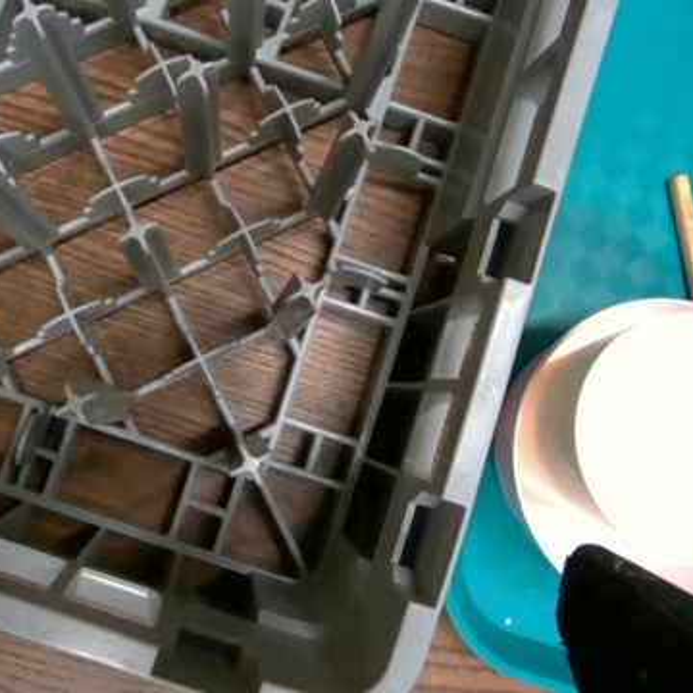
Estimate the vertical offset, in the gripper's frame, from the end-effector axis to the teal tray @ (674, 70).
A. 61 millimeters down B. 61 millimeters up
B
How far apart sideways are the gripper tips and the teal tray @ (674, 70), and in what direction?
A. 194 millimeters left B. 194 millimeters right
B
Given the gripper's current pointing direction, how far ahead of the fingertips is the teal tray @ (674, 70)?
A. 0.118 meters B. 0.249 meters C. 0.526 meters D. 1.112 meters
B
